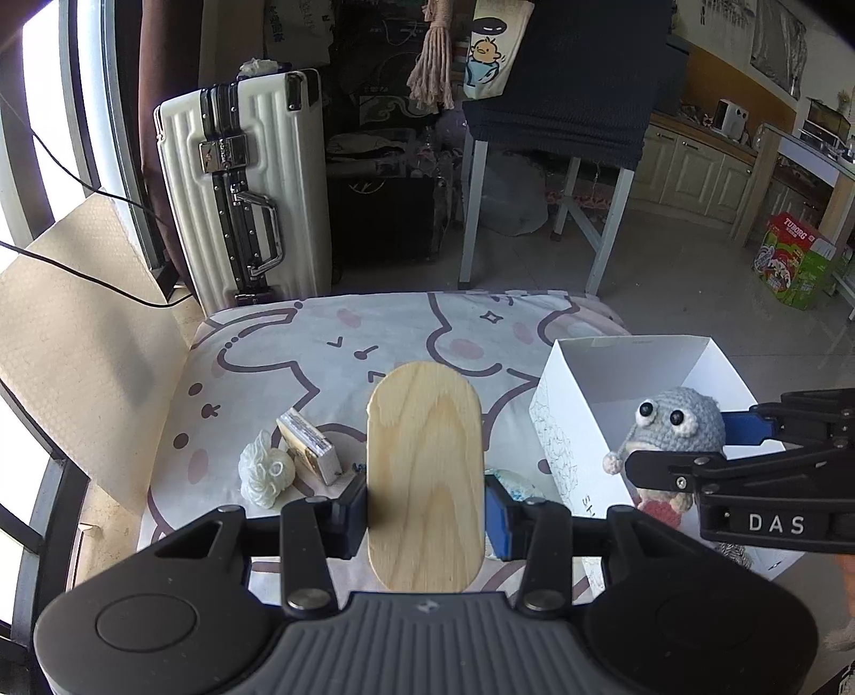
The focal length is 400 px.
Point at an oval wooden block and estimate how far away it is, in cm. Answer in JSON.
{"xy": [426, 452], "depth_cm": 13.9}
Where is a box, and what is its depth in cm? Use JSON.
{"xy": [589, 418], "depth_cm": 34.0}
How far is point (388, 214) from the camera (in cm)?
91.2
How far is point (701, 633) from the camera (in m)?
0.043
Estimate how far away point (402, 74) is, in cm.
104.6
